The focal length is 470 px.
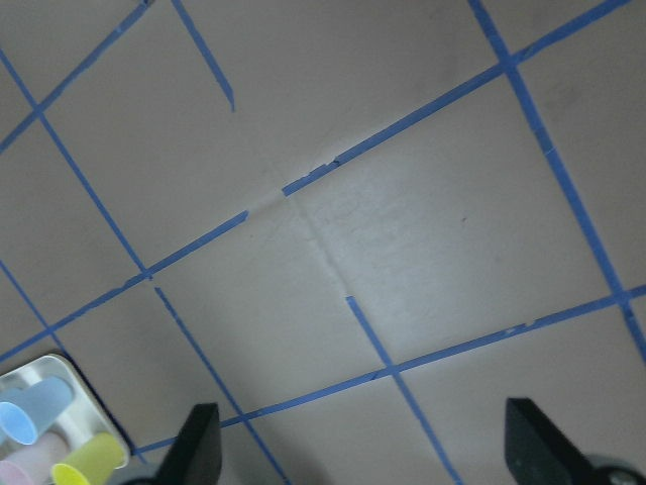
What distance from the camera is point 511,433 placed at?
0.459ft

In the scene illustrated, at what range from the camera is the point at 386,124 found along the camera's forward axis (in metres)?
0.45

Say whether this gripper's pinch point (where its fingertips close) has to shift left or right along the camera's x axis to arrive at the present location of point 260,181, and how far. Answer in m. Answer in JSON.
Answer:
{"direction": "left", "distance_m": 0.082}

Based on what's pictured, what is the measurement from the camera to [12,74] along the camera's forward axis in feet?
1.88

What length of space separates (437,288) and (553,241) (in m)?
0.12

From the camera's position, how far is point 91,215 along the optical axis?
0.61 metres

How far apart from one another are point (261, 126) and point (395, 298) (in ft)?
0.76

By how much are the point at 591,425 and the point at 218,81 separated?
53.2 cm

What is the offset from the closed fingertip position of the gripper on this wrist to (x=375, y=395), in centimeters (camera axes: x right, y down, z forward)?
(5.0, 12.7, 40.7)

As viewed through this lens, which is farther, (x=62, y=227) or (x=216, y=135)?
(x=62, y=227)

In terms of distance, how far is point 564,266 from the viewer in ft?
1.46

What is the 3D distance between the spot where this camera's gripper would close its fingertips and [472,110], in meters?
0.34

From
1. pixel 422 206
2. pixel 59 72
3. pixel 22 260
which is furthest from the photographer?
pixel 22 260

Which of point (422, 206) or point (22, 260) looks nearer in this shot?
point (422, 206)

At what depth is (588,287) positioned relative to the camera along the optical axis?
44.3 cm

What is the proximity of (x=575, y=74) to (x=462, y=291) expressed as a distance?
0.732 ft

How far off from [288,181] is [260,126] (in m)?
0.06

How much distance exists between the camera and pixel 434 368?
528 mm

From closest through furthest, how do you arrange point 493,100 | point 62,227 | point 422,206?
point 493,100 → point 422,206 → point 62,227

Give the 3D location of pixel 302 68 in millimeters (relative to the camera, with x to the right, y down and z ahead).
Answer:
(-22, -170, 458)

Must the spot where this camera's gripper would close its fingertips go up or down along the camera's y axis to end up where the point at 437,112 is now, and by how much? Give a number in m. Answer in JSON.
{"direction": "up", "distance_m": 0.177}

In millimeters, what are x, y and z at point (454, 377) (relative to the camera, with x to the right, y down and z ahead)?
(144, 150, 523)

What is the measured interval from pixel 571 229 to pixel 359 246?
0.20 meters

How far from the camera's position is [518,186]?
432mm

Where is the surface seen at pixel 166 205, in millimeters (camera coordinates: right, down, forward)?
(-192, -45, 569)

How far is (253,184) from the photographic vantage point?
52.0cm

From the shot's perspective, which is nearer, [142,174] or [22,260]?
[142,174]
